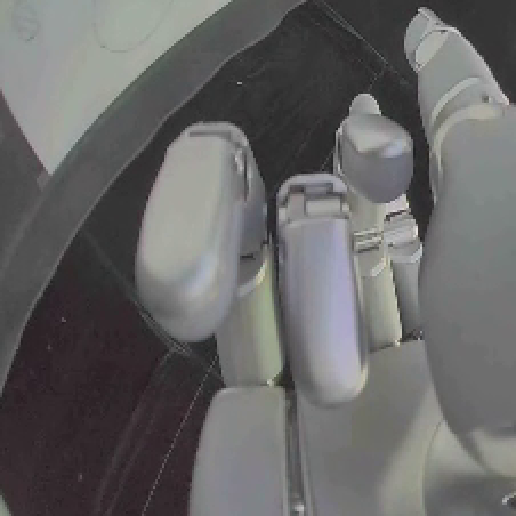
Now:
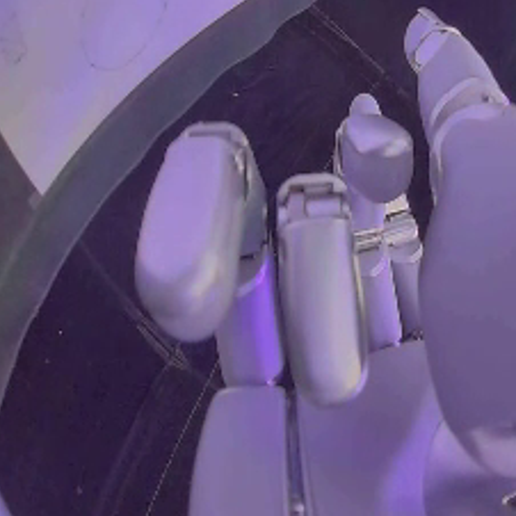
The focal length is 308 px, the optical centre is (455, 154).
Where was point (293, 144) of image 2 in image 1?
[295, 136]
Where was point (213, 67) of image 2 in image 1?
[220, 53]
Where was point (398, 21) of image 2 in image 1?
[401, 16]
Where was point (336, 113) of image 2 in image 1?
[339, 106]
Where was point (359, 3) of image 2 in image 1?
out of view
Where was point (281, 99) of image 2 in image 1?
[285, 89]
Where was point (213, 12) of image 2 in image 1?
out of view
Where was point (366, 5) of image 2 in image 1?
out of view
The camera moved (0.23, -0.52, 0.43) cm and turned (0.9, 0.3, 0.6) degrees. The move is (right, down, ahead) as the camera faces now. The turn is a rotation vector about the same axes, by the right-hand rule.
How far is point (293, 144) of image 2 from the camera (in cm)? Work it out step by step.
Same point in image 1: (295, 136)
Lens distortion: too large to triangulate
Depth by eye ≈ 68.7 cm
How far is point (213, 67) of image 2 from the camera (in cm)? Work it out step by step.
Same point in image 1: (220, 53)
Lens distortion: too large to triangulate
Depth by eye ≈ 22.8 cm
